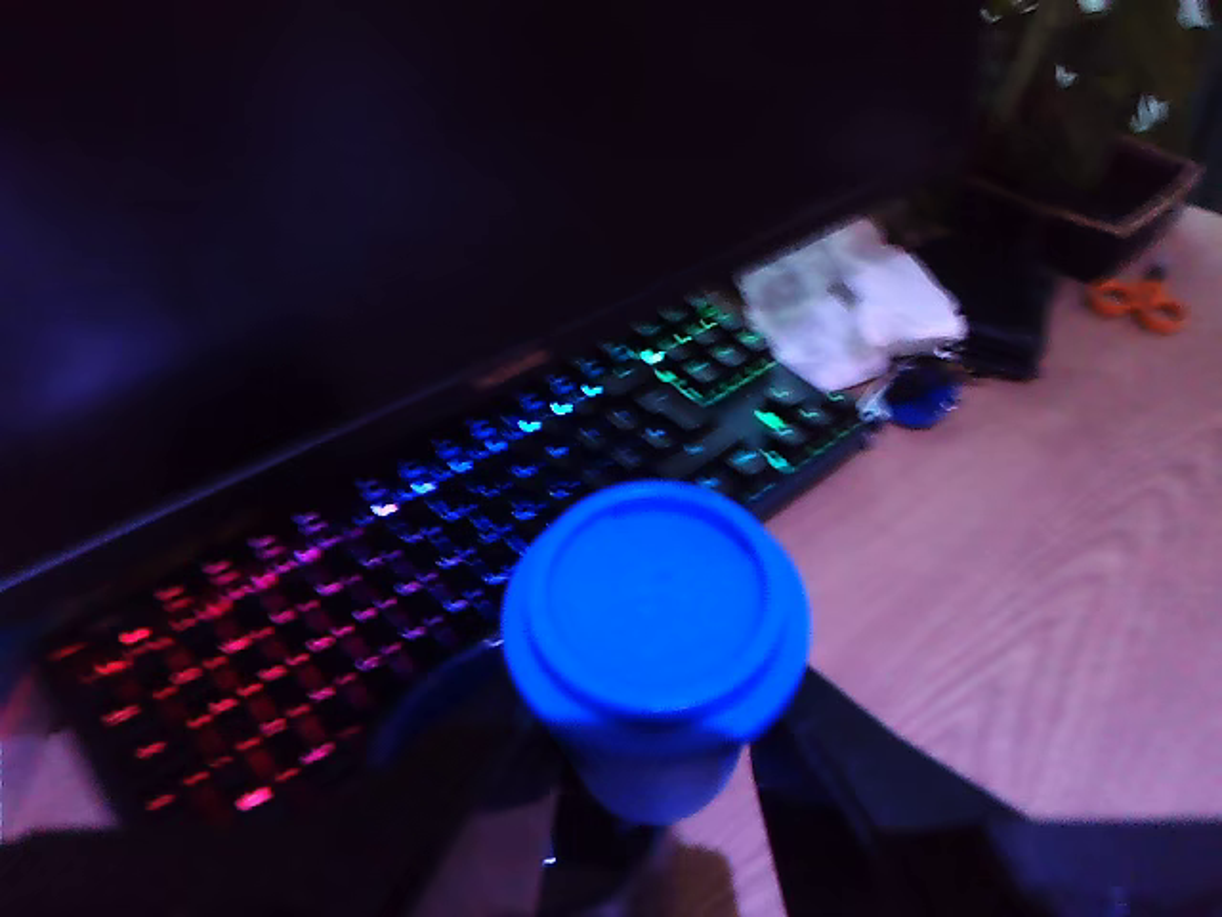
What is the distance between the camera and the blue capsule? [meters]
0.096 metres
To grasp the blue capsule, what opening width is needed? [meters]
0.034 metres
